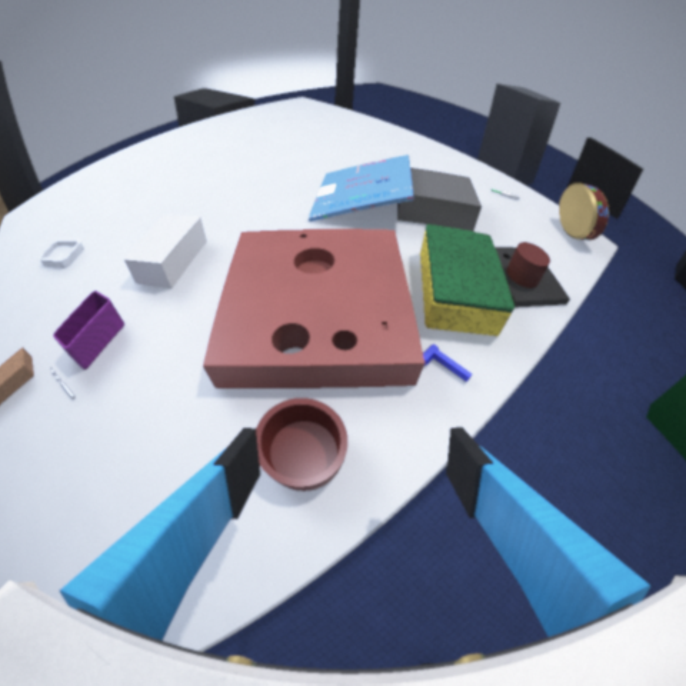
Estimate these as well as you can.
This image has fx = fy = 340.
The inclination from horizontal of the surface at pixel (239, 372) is 88 degrees.
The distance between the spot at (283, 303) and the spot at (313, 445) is 11.1 cm.
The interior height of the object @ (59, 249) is 1.0 cm.
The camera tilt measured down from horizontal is 53 degrees.
